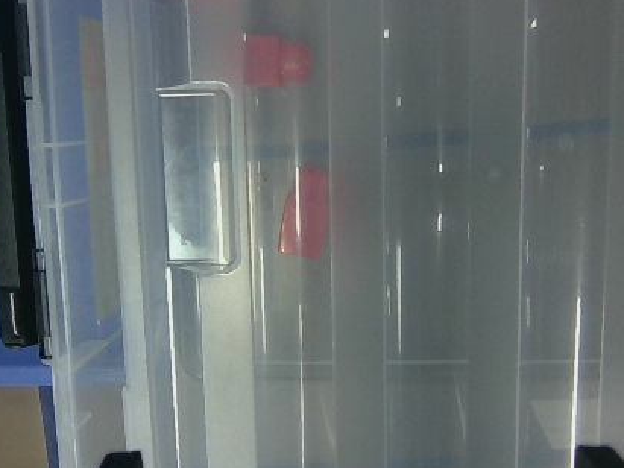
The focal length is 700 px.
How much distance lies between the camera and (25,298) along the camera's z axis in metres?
0.338

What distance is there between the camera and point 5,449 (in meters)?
0.518

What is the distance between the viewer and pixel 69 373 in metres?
0.315

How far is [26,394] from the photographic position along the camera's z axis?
1.669ft

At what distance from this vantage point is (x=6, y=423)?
514 millimetres

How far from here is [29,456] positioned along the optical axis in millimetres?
519
